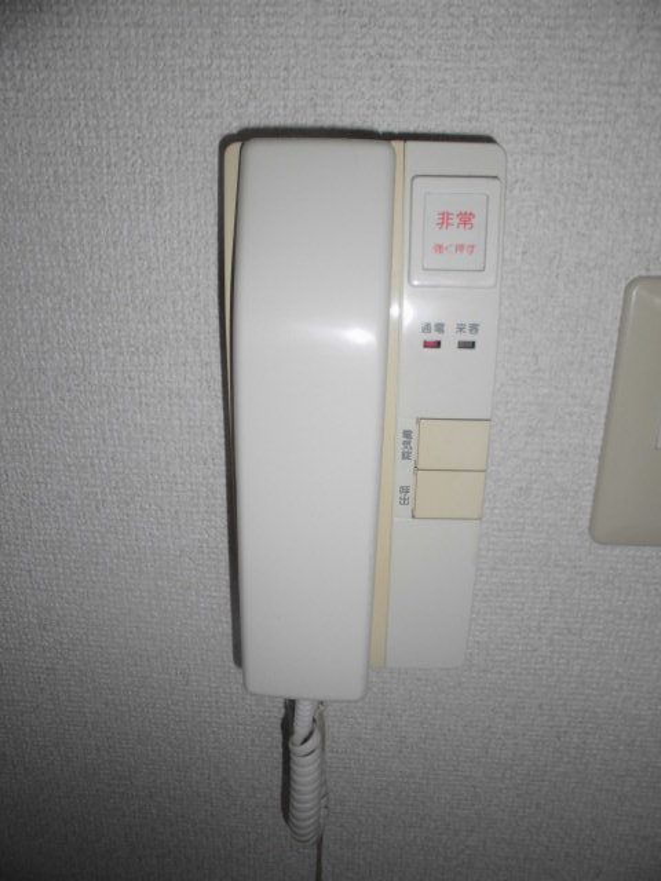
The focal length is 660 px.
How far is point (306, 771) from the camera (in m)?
0.31
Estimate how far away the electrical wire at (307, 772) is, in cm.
32.3
